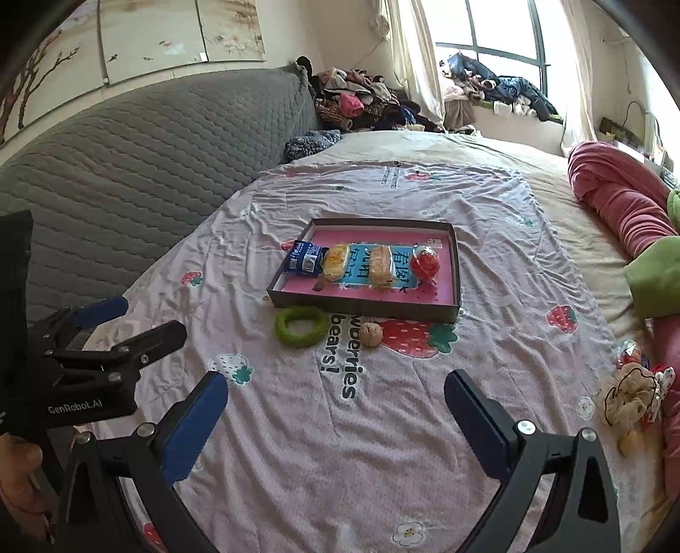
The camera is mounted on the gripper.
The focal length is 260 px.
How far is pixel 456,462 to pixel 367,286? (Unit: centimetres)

Roughly 29.5 centimetres

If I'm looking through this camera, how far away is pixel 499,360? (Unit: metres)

Roughly 0.284 metres

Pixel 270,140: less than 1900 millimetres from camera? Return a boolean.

True

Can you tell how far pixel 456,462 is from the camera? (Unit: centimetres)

Roughly 21.0 centimetres

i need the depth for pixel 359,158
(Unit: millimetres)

Roughly 994 millimetres

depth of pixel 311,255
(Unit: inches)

Roughly 18.4 inches

